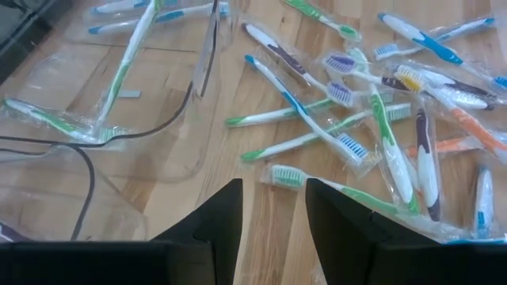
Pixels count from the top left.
Which way should the toothbrush near (347, 32) slide to get closer to the centre of the photo, right or left? Answer: left
Which half of the photo could be discarded by mistake without losing the toothbrush near (347, 32), left or right? Answer: left
